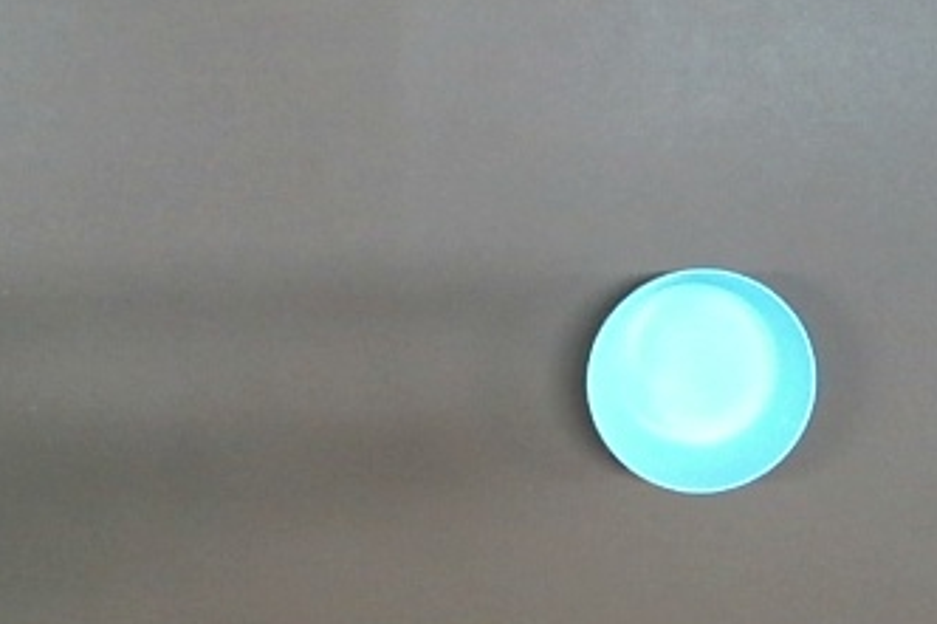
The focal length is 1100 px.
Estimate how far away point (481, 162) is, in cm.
61.0
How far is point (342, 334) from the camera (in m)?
0.63
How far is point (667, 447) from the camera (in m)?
0.61
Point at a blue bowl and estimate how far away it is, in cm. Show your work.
Position in the image: (698, 379)
Opposite edges: (585, 381), (817, 381)
Size in pixels = 817 − 585 = 232 px
Physical size ≈ 12.4 cm
Depth = focal length × physical size ÷ size in pixels = 1100 × 12.4 ÷ 232 = 58.8 cm
